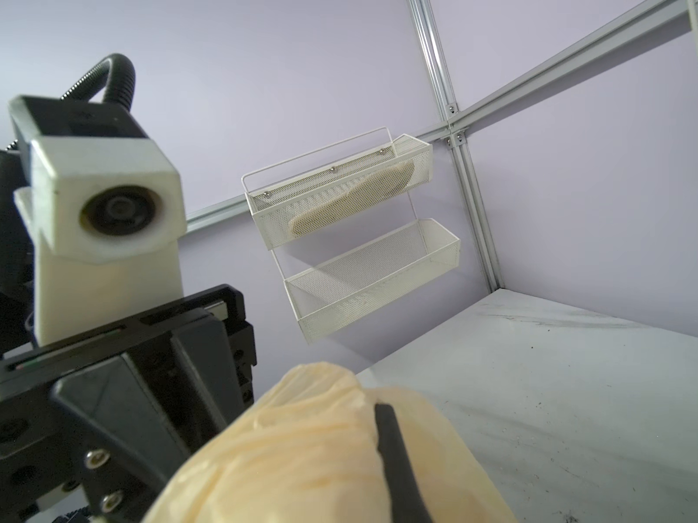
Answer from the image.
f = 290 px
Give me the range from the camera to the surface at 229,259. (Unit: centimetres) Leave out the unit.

59.1

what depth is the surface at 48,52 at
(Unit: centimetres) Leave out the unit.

49.4

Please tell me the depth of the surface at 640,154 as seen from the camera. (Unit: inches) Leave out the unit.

14.3

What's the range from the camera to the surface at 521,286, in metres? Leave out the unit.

0.667

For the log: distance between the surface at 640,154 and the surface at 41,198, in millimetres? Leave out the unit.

565

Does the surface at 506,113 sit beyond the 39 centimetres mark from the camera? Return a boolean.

True

